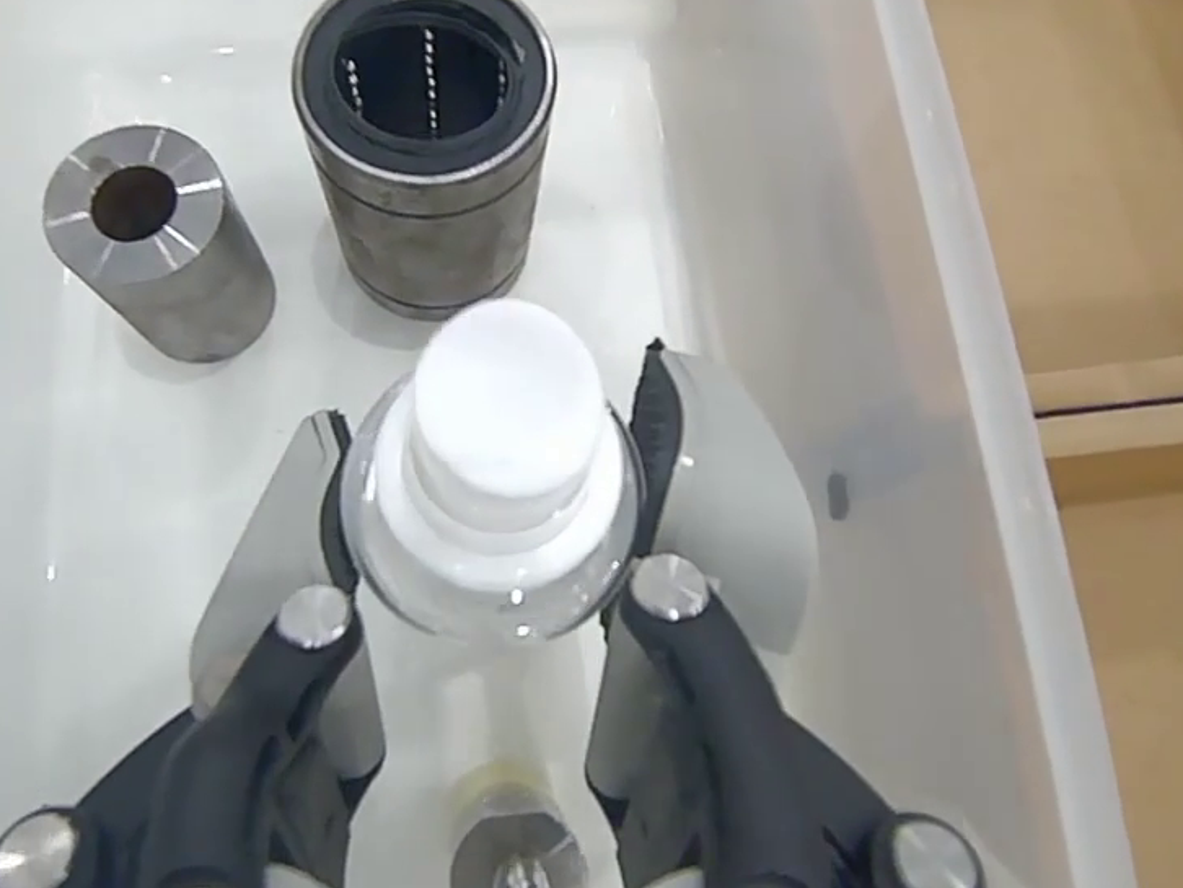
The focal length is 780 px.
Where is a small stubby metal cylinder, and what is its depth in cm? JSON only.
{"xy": [144, 224], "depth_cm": 17.1}
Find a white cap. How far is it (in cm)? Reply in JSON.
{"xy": [499, 474], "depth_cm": 7.8}
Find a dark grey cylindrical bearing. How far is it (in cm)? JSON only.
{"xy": [419, 74], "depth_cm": 16.7}
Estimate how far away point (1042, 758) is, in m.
0.100
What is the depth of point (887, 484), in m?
0.135
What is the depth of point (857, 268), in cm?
13.9
